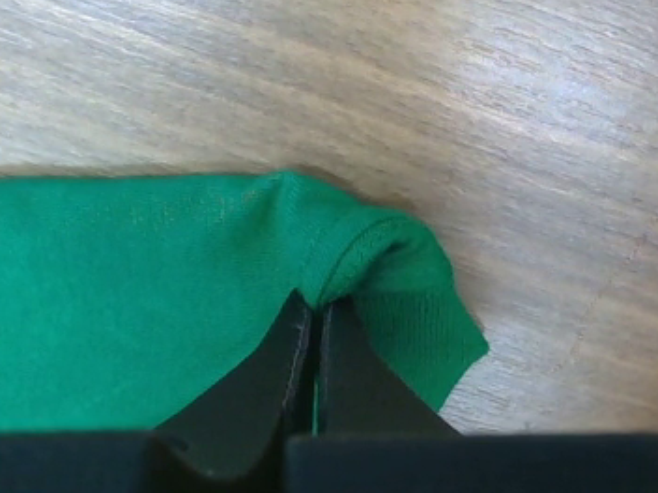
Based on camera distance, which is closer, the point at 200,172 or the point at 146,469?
the point at 146,469

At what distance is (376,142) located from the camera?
0.471 feet

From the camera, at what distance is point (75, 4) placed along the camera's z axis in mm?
138

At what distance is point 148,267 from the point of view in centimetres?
15.2

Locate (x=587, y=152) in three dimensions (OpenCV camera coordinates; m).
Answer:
(0.051, -0.019, 0.141)

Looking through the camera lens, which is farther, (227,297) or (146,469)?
(227,297)

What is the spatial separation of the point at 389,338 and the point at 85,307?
0.064 meters

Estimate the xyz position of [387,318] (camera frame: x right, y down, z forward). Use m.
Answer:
(0.012, 0.014, 0.148)

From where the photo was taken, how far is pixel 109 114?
145 mm

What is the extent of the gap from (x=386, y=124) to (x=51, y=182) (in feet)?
0.225

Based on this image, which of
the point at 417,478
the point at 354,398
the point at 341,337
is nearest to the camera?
the point at 417,478

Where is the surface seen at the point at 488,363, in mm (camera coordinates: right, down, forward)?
(34, 25, 158)

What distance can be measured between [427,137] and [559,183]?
0.028m

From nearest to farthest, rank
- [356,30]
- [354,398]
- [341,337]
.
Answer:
[354,398], [341,337], [356,30]

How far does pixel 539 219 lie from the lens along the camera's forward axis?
14.7 cm

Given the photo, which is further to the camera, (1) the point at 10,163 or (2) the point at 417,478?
(1) the point at 10,163

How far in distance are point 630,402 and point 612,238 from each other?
0.039m

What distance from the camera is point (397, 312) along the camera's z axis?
14.8 cm

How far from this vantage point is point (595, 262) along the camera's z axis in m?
0.149

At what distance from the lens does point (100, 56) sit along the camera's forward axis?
0.464ft

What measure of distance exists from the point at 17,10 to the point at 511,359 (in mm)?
122

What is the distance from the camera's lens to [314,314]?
5.21 inches
